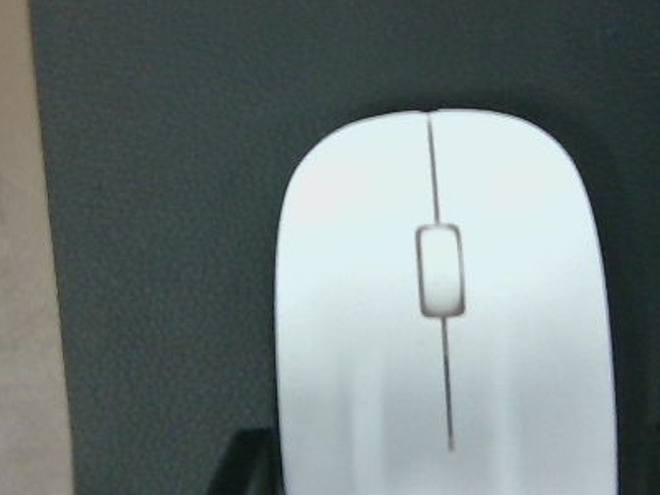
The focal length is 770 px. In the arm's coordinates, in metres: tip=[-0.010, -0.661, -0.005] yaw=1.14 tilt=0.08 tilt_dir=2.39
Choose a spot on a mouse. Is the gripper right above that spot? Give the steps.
Mouse: at (447, 418)
Spot straight below the gripper: (457, 458)
Gap right in the image: about -0.003 m
Gap up in the image: about 0.017 m
Image right, in the arm's axes = (cos(yaw), sin(yaw)) = (cos(1.14), sin(1.14)) = (0.418, 0.909)
Image up, in the arm's axes = (-sin(yaw), cos(yaw)) = (-0.909, 0.418)
Move = gap right * image right + gap up * image up = -0.003 * (0.418, 0.909) + 0.017 * (-0.909, 0.418) = (-0.017, 0.004) m
Target = tip + move = (-0.010, -0.661) + (-0.017, 0.004) = (-0.027, -0.657) m
Length of the move = sqrt((-0.017)^2 + 0.004^2) = 0.017 m
Lined up (within 0.02 m)? 0.017 < 0.02, so yes
